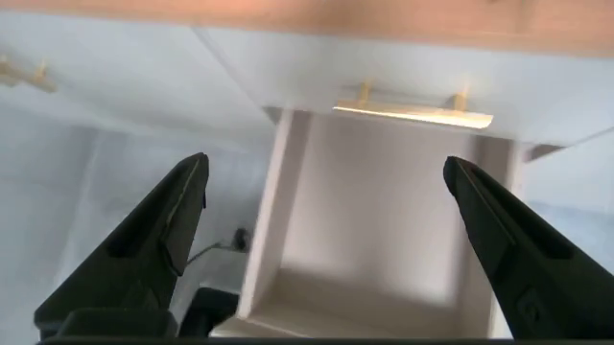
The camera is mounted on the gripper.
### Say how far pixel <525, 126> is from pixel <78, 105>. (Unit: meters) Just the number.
0.828

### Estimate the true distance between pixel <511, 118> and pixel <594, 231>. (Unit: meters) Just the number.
0.701

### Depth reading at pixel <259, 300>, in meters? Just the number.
0.501

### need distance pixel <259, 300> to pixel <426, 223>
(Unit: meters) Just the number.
0.311

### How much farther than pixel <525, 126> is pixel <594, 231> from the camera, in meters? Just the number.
0.435

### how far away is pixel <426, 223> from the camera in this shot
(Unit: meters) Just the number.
0.553

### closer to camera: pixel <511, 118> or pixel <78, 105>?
pixel <511, 118>

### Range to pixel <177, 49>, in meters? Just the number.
0.304

